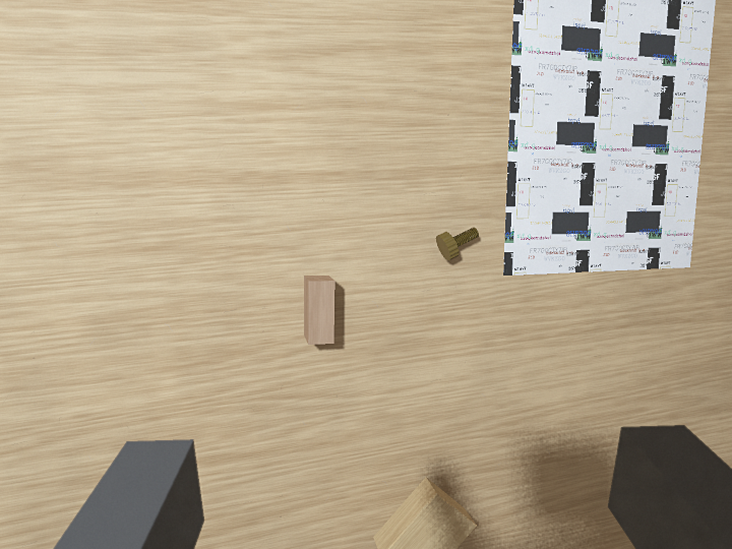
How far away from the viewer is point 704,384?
53.4 centimetres

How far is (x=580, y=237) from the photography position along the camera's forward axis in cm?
47.1

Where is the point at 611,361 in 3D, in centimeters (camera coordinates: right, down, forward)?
(24.7, 8.8, 50.1)

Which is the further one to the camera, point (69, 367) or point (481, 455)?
point (481, 455)

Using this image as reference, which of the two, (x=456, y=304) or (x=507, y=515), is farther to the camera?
(x=507, y=515)

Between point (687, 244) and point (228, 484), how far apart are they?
0.495m

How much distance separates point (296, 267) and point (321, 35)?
185 mm

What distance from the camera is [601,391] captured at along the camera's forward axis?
50.3cm

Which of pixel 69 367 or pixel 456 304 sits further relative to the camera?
pixel 456 304

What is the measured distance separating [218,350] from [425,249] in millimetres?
194

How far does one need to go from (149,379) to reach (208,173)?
17.0 cm

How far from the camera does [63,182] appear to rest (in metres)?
0.361

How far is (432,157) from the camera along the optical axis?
0.425m

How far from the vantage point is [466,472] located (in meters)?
0.479

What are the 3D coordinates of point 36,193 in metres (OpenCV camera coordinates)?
(-0.237, -0.058, 0.358)

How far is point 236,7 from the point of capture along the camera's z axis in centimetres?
37.2

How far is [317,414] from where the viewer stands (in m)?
0.434
